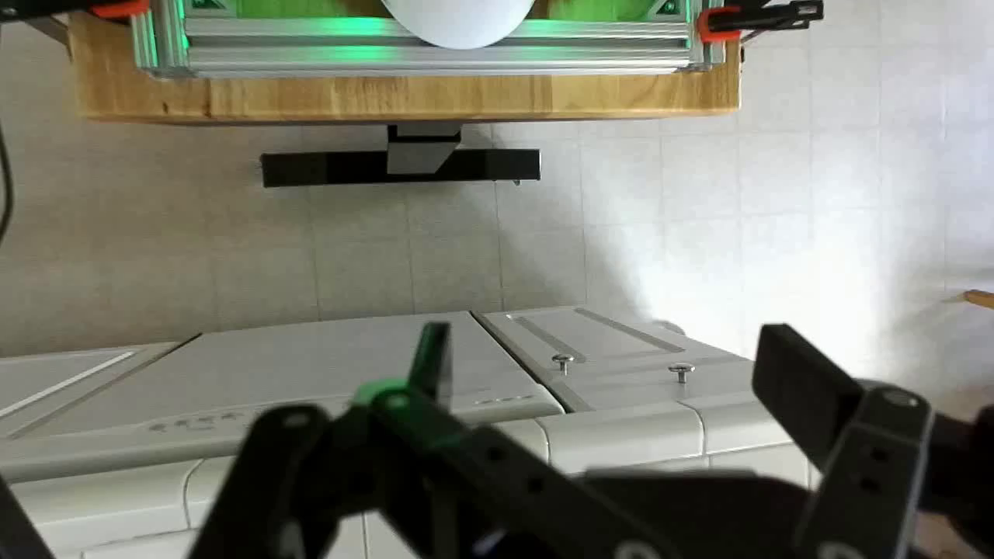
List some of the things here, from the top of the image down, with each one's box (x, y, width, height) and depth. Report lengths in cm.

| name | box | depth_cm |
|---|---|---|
| aluminum frame | [132, 0, 592, 78] | 44.9 |
| wooden table | [70, 14, 669, 109] | 47.2 |
| white cabinet | [0, 342, 177, 96] | 89.0 |
| white cabinet | [681, 392, 110, 62] | 56.5 |
| white cabinet | [536, 402, 168, 72] | 53.7 |
| white cabinet | [708, 444, 102, 44] | 57.8 |
| white cabinet | [12, 462, 185, 88] | 46.7 |

